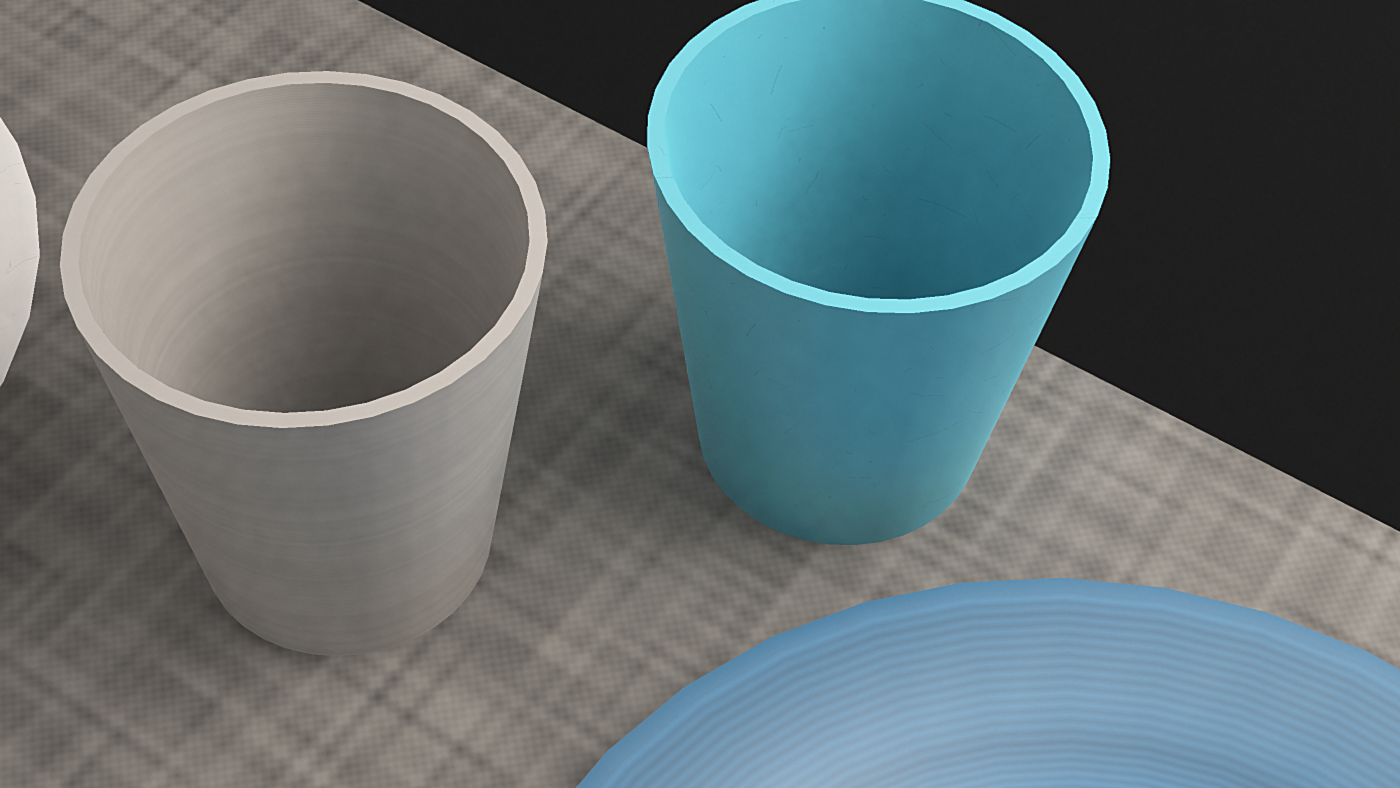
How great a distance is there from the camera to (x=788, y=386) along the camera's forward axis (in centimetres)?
40.6

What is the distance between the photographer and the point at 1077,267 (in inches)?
39.28

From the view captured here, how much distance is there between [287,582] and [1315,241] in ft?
1.973

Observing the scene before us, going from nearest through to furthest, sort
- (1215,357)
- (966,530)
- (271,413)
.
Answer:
(271,413) < (966,530) < (1215,357)

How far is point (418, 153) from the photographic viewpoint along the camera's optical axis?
16.25 inches

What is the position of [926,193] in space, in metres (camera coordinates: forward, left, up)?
(0.456, -0.045, 0.040)

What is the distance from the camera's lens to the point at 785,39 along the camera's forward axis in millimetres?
432

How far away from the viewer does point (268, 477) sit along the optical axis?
37.3cm

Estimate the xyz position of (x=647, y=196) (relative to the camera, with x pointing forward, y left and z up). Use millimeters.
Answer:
(511, 12, 44)

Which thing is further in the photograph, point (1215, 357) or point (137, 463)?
point (1215, 357)

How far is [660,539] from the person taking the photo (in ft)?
1.484

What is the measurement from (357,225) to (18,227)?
88 mm

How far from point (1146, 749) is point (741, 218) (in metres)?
0.129

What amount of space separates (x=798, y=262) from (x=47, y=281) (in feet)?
0.526

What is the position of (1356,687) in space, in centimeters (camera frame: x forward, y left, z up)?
(41.8, -12.0, -5.4)

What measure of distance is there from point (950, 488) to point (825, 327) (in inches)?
2.96

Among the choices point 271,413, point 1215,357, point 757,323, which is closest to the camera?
point 271,413

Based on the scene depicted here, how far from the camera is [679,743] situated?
0.405 m

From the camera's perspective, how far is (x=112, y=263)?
395 millimetres

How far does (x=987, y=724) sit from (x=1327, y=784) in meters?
0.061

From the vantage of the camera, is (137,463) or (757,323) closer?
(757,323)

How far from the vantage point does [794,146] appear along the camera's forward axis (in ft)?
1.476

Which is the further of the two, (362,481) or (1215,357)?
(1215,357)
